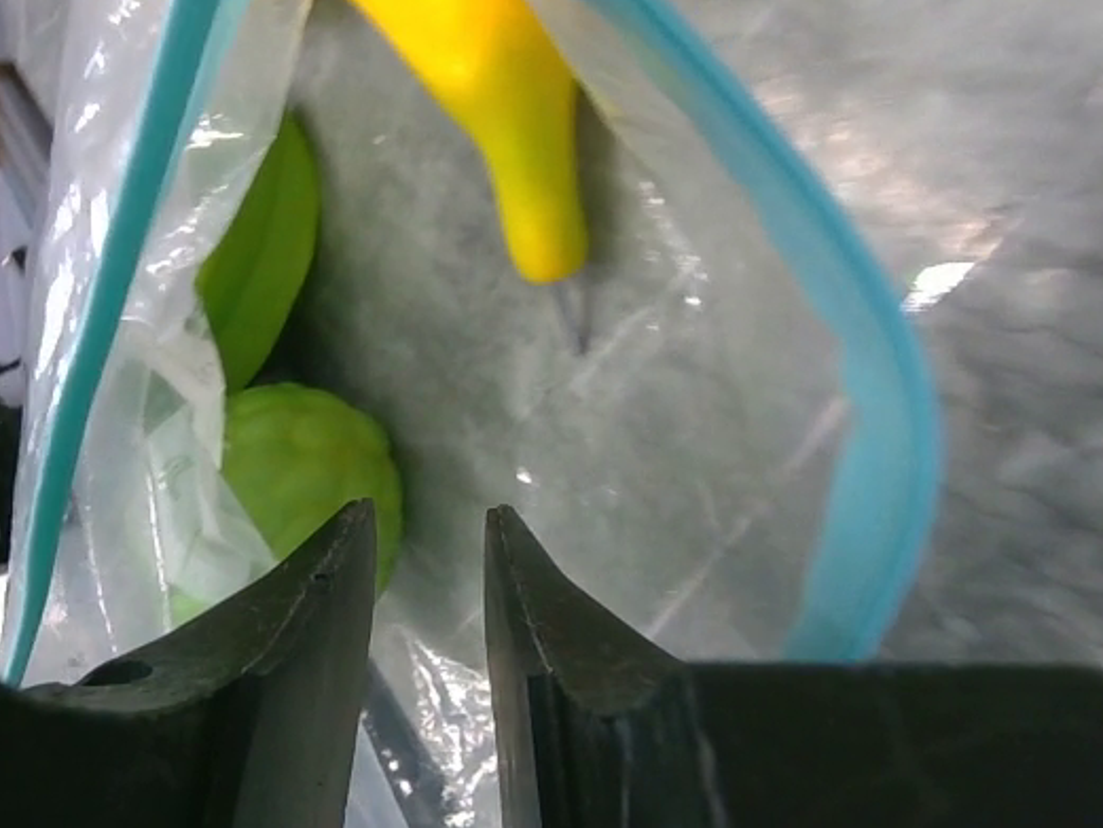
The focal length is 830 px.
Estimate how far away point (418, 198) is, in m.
0.196
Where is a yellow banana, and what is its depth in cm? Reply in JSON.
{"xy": [447, 7], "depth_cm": 13.5}
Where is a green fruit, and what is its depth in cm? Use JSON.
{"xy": [250, 282], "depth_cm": 22.3}
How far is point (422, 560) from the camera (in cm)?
23.7
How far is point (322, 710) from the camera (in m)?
0.099
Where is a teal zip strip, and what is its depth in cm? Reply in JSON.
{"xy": [885, 490], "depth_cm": 12.0}
